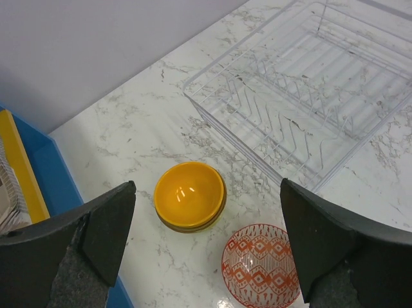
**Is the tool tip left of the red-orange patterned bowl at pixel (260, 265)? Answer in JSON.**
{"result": true}

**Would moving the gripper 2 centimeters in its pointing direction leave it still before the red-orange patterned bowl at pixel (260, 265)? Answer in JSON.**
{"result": true}

